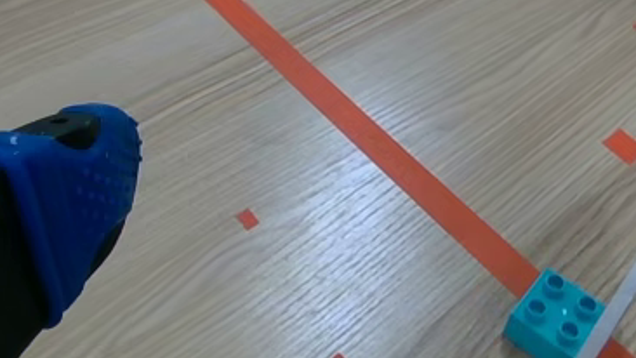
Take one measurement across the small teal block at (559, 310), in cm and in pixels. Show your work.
Actual size ≈ 3.6 cm
Edges: (530, 354), (576, 286)
Size in pixels = √((576 − 530)² + (354 − 286)²) = 82 px
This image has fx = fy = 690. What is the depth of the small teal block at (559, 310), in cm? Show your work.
Depth = focal length × actual size ÷ size in pixels = 690 × 3.6 ÷ 82 = 30.3 cm
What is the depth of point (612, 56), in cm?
44.4
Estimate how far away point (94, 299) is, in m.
0.296
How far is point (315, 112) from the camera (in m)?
0.383
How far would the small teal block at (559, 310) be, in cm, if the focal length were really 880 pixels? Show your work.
Depth = focal length × actual size ÷ size in pixels = 880 × 3.6 ÷ 82 = 38.6 cm
